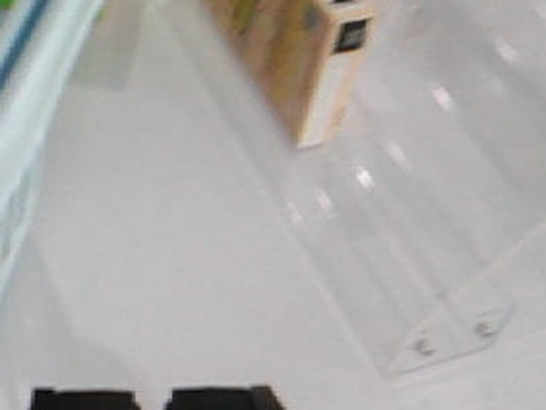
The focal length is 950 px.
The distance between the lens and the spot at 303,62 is forty-nine centimetres.
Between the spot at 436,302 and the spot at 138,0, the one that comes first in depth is the spot at 436,302.
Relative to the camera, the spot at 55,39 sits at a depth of twenty-five centimetres.
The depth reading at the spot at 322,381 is forty-two centimetres.
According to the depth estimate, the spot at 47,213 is forty-six centimetres from the camera.
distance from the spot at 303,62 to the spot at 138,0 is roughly fifteen centimetres
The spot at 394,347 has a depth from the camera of forty-four centimetres.
